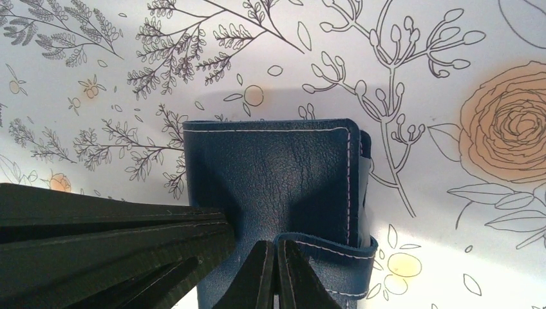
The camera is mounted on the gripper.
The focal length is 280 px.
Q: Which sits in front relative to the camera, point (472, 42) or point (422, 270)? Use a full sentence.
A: When point (472, 42) and point (422, 270) are compared by distance to the camera, the closer is point (472, 42).
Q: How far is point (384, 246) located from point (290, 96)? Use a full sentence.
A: Measured in 3D, the distance from point (384, 246) to point (290, 96) is 7.3 centimeters.
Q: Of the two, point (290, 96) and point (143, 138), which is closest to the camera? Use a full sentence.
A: Of point (290, 96) and point (143, 138), nearest the camera position is point (290, 96).
